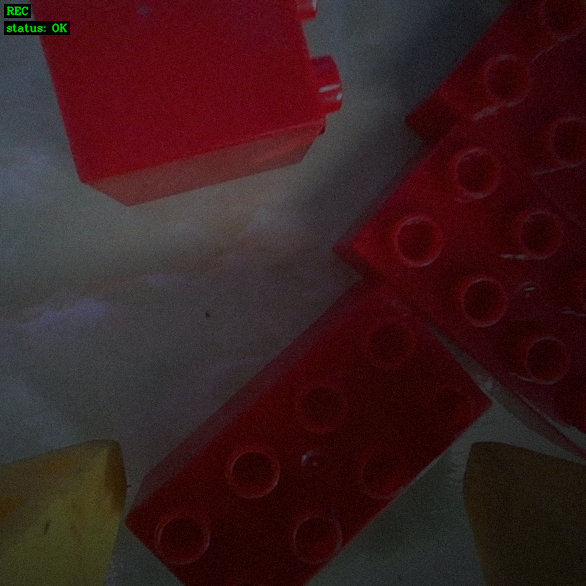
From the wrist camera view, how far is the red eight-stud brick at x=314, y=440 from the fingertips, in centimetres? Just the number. 0.8
